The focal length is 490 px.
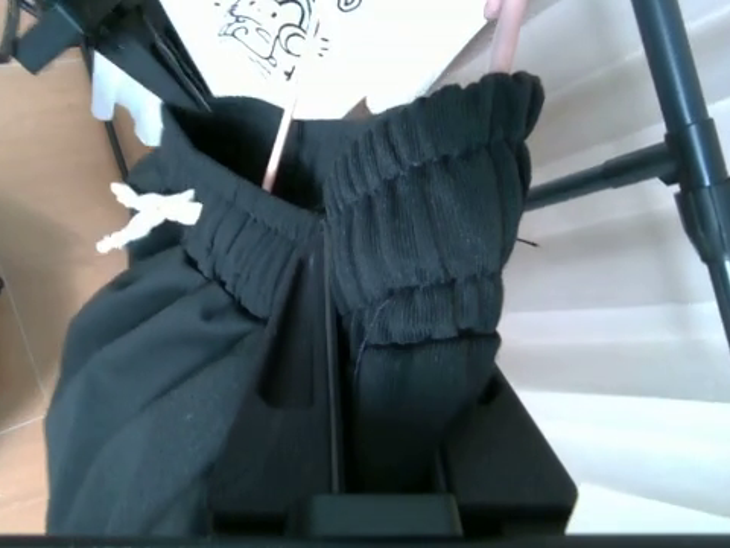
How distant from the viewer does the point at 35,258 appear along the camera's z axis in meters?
1.067

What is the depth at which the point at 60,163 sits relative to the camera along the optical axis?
112.2 centimetres

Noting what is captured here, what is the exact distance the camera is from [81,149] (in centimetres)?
115.7

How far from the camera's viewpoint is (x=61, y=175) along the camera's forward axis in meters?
1.121

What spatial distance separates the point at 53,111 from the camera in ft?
3.703

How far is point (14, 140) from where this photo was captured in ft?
3.504
